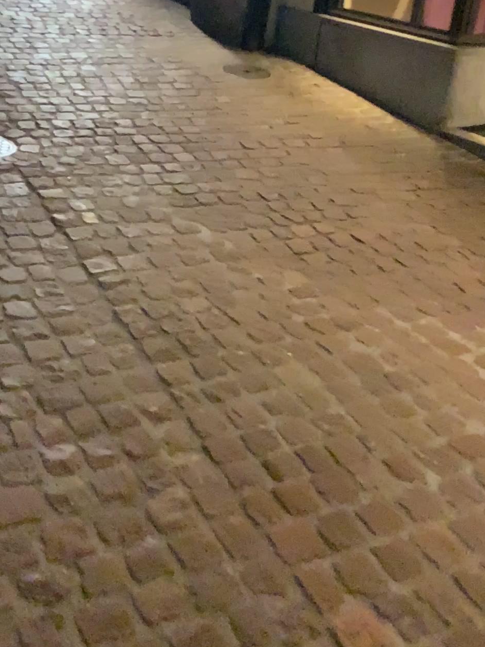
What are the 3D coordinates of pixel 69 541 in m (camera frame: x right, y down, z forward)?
(-0.35, 0.44, 1.69)

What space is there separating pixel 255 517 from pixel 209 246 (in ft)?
4.20

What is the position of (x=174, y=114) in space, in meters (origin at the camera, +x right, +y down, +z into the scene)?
(-0.34, -1.05, 4.03)

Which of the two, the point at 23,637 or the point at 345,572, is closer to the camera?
the point at 23,637

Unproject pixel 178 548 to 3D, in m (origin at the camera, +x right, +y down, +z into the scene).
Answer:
(-0.13, 0.46, 1.73)

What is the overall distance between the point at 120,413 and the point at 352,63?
339 cm

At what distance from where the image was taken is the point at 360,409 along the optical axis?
7.31 feet

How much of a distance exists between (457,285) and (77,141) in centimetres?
175

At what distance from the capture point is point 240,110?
4.23 m

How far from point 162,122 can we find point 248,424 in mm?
2237

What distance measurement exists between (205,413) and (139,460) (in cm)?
25

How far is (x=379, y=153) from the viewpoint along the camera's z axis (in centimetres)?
401

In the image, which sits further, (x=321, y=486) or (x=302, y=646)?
(x=321, y=486)

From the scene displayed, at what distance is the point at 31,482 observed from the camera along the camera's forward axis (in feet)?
5.92

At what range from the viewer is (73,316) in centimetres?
238

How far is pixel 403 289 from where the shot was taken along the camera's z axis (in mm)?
2849

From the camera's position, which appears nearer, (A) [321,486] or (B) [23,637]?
(B) [23,637]

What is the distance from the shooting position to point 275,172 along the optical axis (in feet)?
11.9

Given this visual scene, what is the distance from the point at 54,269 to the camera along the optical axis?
2580 mm

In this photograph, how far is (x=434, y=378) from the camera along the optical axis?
2.41 m

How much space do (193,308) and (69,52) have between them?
2.70 meters

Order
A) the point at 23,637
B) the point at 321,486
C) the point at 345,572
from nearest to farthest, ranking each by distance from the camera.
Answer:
the point at 23,637, the point at 345,572, the point at 321,486

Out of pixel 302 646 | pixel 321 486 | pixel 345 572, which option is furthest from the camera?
pixel 321 486
